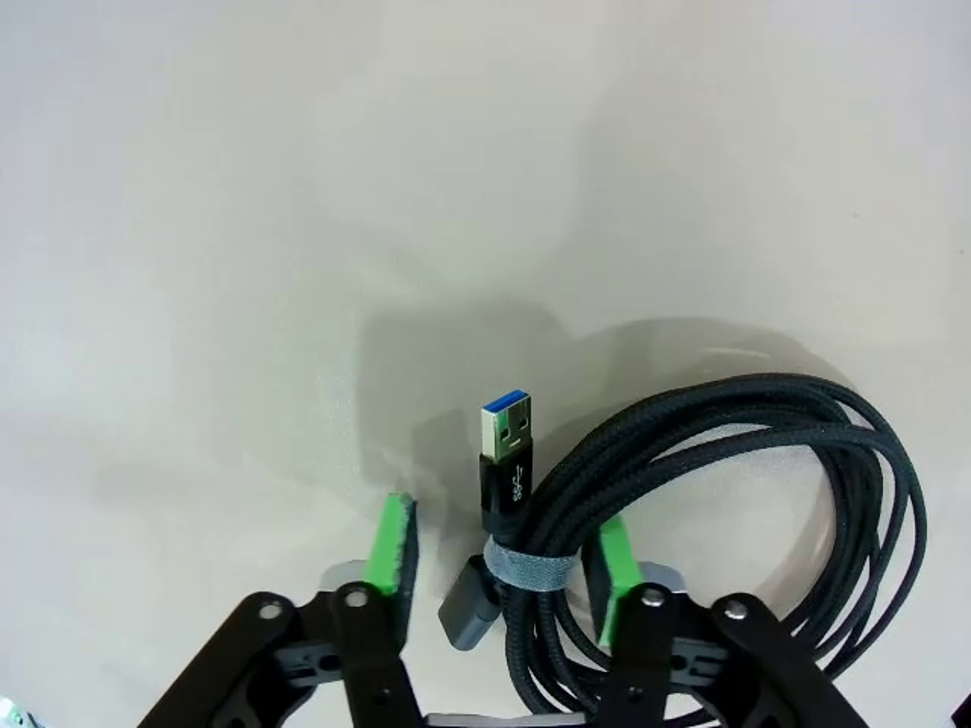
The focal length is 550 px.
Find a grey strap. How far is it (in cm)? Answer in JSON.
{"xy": [524, 569], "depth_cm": 13.0}
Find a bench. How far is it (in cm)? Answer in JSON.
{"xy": [228, 228], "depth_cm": 12.9}
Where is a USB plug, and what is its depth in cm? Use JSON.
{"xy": [509, 440], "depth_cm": 12.1}
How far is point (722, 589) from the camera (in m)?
0.168
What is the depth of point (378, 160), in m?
0.122
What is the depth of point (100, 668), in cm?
22.4
